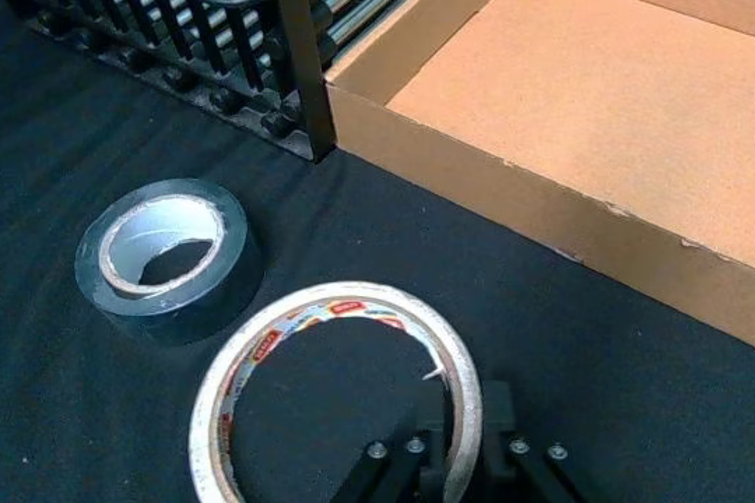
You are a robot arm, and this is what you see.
What is the true 3D distance from the tape at (168, 213) to the brown box at (653, 101)? Round it.
9 in.
Between the tape at (168, 213) and the brown box, which is nearer the lens?
The tape.
Ignore everything else; how wide is the tape at (168, 213)? Round it.
2 in.
